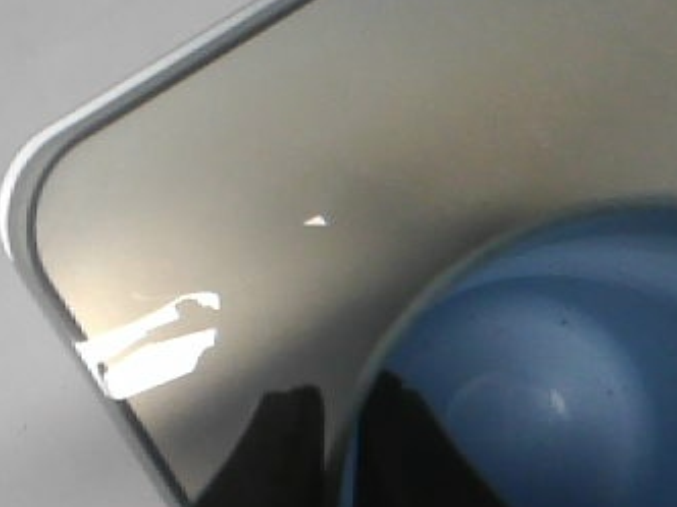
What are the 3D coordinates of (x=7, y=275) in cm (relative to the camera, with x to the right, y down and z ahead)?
(-7.0, 0.5, 21.3)

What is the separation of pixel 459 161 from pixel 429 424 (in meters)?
0.081

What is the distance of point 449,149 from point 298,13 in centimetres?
3.7

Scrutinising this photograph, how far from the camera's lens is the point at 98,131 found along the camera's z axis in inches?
7.13

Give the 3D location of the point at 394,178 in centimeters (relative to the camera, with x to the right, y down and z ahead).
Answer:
(1.0, -1.4, 18.1)

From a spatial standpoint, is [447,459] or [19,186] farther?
[19,186]

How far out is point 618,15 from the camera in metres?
0.186

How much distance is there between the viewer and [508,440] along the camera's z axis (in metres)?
0.195

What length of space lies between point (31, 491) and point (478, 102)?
123 millimetres

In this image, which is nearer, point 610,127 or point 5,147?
point 610,127

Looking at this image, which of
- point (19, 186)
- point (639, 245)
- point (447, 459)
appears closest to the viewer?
point (447, 459)

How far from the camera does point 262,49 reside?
181 mm

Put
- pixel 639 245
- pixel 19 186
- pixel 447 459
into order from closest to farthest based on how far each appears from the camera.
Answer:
pixel 447 459 → pixel 639 245 → pixel 19 186

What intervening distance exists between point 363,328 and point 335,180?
2.7cm

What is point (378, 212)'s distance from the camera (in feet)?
0.593

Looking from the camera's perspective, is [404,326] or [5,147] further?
[5,147]

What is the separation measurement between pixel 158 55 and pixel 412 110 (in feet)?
0.210

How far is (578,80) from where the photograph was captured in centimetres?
18.5

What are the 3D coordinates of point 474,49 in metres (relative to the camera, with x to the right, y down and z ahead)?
(0.025, -0.038, 0.183)

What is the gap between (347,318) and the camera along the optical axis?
0.180m

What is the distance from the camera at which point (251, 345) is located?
17.9 cm

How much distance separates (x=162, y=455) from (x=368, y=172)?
0.063 metres

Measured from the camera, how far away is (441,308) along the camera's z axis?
0.190 metres
